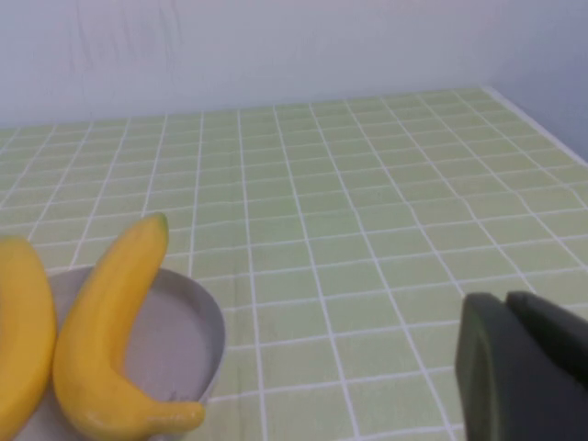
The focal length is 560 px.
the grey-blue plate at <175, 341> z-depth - 372 millimeters.
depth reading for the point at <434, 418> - 311 millimeters.
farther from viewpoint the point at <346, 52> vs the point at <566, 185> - The point at <346, 52>.
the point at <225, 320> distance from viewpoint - 384 millimeters.
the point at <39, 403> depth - 324 millimeters.
